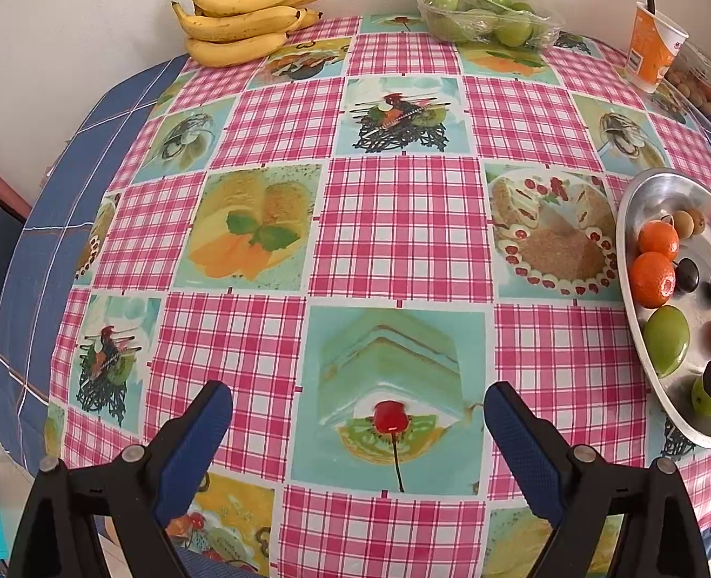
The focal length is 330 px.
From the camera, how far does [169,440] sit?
72 millimetres

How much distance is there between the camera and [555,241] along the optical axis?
208mm

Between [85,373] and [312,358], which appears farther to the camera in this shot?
[85,373]

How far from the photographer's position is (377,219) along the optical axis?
236 mm

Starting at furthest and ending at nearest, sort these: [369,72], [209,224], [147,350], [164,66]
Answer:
[164,66]
[369,72]
[209,224]
[147,350]

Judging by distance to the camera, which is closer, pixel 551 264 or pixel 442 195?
pixel 551 264

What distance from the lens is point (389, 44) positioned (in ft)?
1.080

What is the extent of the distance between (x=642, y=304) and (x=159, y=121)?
54.8 centimetres

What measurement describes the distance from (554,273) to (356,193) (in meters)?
0.157

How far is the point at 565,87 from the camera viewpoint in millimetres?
262

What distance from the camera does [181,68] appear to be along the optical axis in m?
0.410

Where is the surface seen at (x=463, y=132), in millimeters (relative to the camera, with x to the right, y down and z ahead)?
(94, -137, 256)

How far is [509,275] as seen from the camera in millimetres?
204

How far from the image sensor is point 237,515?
0.170m

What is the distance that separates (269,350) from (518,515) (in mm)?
192

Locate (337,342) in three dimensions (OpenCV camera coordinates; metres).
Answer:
(-0.011, 0.034, 0.206)

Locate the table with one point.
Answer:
(401,224)
